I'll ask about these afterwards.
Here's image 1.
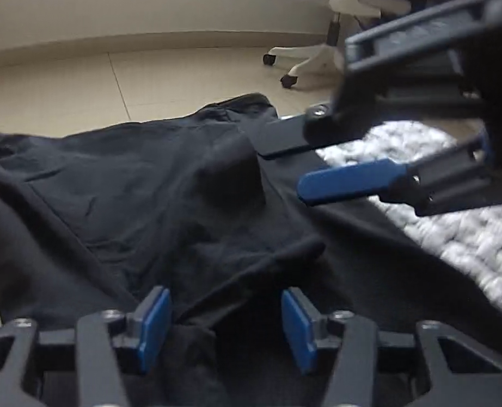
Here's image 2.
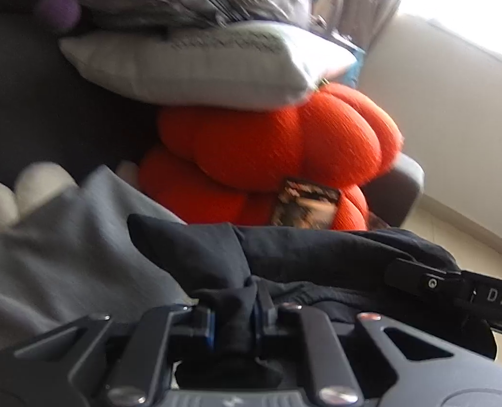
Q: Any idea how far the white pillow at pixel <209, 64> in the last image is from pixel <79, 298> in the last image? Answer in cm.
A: 28.1 cm.
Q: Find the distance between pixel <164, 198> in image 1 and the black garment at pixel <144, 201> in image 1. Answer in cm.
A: 1.1 cm.
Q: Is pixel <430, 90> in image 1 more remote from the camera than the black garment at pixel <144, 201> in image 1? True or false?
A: False.
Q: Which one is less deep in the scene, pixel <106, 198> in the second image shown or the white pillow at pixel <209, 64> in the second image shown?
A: Pixel <106, 198> in the second image shown.
